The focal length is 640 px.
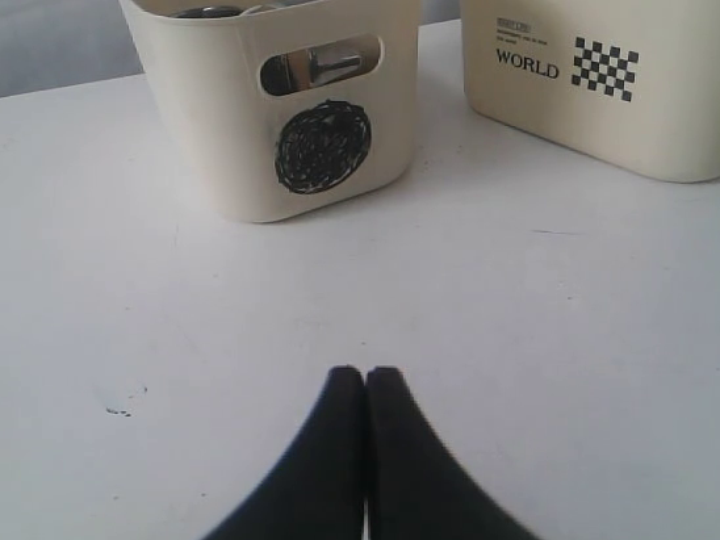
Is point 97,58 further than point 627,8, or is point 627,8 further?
point 97,58

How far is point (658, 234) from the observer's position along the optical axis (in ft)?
1.303

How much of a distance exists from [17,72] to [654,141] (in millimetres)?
636

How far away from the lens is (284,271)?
0.393m

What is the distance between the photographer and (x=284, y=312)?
0.364m

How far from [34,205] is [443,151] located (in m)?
0.309

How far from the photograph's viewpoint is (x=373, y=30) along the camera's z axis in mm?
370

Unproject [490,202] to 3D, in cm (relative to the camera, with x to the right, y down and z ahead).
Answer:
(8.9, -4.6, 43.7)

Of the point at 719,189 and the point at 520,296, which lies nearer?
the point at 520,296

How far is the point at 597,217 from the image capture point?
415 millimetres

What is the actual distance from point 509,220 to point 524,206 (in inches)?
0.77

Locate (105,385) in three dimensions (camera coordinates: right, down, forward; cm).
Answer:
(-12.8, 5.8, 33.0)

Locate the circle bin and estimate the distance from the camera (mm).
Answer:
[264, 86], 365 mm

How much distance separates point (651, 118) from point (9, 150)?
20.05 inches

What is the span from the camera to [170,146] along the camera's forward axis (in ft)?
1.785

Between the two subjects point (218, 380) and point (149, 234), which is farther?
point (149, 234)

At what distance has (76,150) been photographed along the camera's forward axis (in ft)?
1.802

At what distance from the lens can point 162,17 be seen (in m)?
0.329
